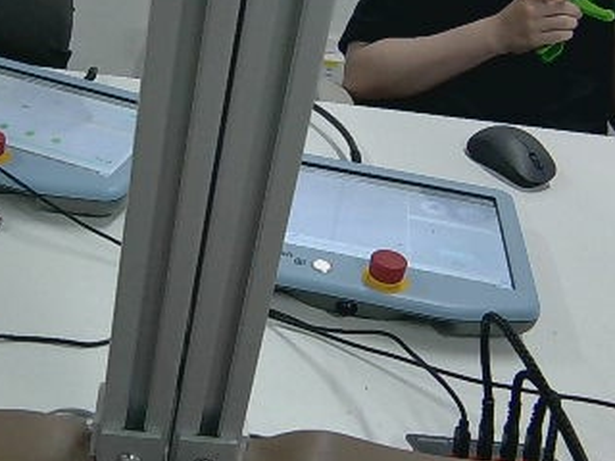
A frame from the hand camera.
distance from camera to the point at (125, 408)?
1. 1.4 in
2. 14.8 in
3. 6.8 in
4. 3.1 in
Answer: 2
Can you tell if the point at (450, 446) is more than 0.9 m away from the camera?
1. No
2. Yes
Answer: 1
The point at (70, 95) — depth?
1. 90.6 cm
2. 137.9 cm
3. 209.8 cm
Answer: 1
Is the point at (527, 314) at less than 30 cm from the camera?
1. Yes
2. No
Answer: 2
